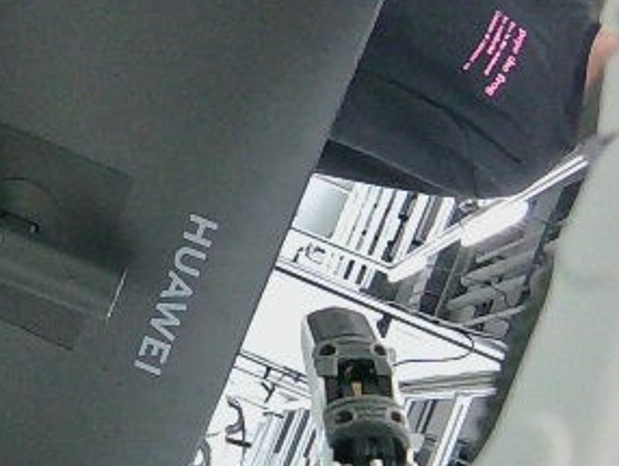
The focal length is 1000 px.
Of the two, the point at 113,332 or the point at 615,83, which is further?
the point at 113,332

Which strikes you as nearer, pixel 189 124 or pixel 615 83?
pixel 615 83

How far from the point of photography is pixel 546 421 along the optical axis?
8.1cm

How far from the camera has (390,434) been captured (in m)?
0.20

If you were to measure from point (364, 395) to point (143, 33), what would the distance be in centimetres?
44.4

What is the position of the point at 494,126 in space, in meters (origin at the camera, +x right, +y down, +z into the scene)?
(0.254, -0.146, 1.470)

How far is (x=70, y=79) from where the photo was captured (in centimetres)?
61.4

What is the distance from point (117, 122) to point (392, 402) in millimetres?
441

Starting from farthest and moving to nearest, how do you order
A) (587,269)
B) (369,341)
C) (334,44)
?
1. (334,44)
2. (369,341)
3. (587,269)

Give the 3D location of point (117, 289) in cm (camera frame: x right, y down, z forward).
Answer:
(-11.1, 3.2, 57.4)

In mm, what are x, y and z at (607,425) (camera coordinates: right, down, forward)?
(22, 15, 78)

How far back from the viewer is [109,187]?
617 millimetres

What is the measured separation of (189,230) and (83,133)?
0.294ft

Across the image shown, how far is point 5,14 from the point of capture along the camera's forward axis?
61.4 centimetres

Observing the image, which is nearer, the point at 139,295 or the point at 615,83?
the point at 615,83

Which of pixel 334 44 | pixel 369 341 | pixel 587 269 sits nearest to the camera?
pixel 587 269

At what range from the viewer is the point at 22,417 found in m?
0.64

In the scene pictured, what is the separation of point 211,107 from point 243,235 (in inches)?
3.13

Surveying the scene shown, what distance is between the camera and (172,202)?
61.6cm

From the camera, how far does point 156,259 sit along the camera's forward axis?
0.62m

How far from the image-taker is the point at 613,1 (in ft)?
0.33

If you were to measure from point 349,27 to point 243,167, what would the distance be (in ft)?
0.33

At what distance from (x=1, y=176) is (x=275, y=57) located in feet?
0.61
